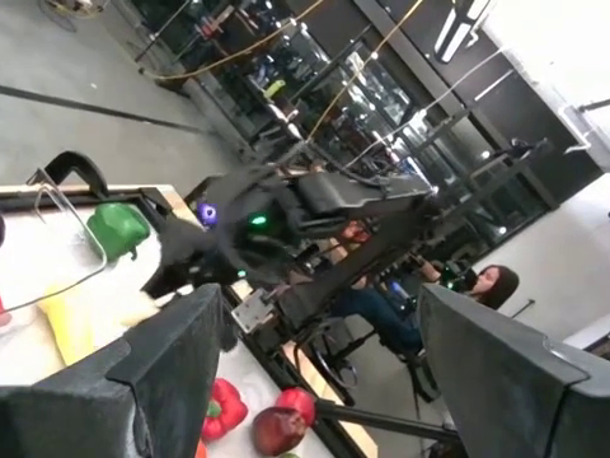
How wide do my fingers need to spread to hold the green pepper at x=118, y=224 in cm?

~7.3 centimeters.

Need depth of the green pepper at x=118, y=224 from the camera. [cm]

~58.6 centimeters.

